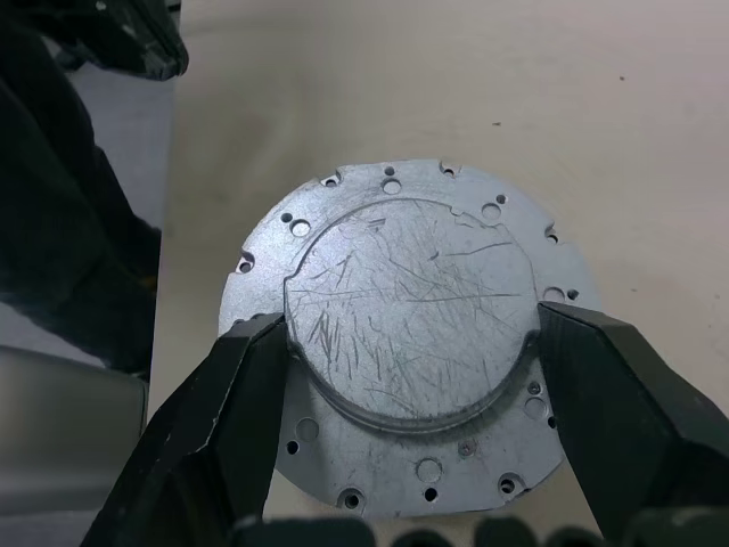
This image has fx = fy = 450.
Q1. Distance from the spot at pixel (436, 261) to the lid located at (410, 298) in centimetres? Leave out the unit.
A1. 1.1

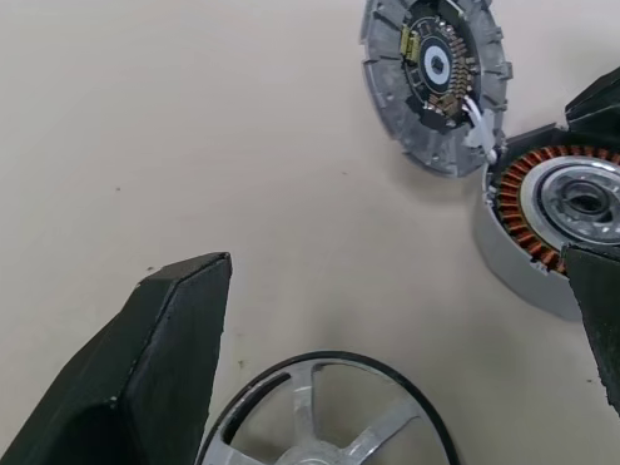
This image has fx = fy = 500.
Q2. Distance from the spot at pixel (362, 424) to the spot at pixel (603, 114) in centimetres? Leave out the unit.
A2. 14.8

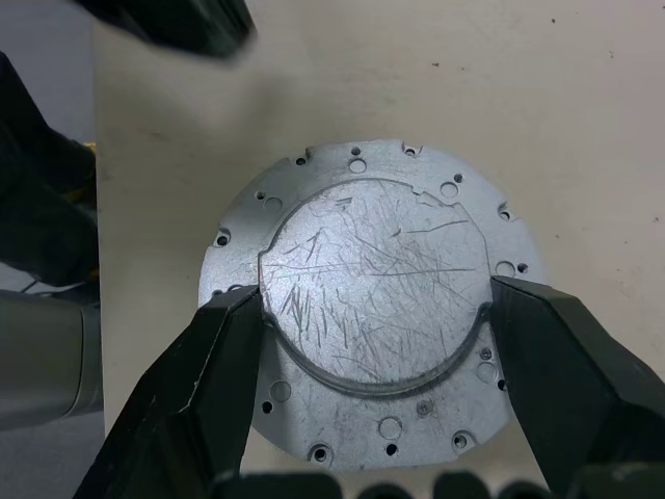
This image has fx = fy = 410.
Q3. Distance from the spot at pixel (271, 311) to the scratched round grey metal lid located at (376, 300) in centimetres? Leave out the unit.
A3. 2.4

